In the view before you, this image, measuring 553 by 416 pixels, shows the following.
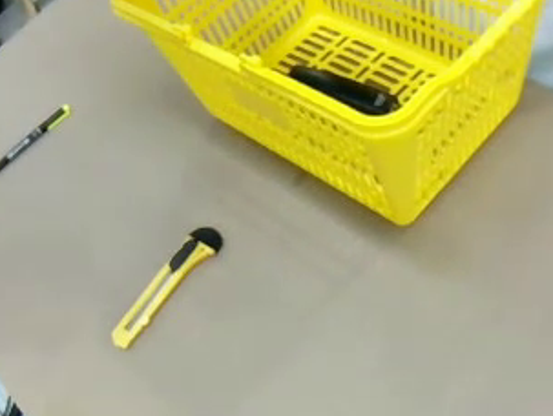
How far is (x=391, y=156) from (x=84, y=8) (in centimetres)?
66.8

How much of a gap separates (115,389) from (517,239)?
1.276ft

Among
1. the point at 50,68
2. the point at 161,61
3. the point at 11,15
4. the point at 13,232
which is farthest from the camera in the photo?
the point at 11,15

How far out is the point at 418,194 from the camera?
1.802 ft

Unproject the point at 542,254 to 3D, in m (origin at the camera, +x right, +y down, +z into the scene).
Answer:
(0.231, 0.037, 0.545)

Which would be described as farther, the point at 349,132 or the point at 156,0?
the point at 156,0

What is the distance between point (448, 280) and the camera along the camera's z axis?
556 millimetres

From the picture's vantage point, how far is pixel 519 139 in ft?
2.024

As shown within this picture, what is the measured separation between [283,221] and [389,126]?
232mm

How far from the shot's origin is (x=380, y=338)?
543 millimetres

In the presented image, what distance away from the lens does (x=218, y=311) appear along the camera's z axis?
60.1 centimetres

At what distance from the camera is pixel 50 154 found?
790 millimetres

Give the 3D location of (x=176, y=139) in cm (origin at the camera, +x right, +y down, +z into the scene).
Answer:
(-11.3, -7.8, 73.9)

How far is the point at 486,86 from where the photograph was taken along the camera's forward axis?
0.512 m

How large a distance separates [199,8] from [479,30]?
0.928 ft

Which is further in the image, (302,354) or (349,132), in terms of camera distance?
(302,354)

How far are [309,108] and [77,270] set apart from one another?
336mm

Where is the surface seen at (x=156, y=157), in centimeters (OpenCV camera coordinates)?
(-13.4, -5.7, 73.3)

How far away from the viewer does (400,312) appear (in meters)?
0.551

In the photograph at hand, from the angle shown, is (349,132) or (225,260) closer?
(349,132)

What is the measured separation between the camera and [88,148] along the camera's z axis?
0.773 metres

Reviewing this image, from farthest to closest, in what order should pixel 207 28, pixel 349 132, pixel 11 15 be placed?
pixel 11 15
pixel 207 28
pixel 349 132

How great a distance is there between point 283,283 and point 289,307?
25mm
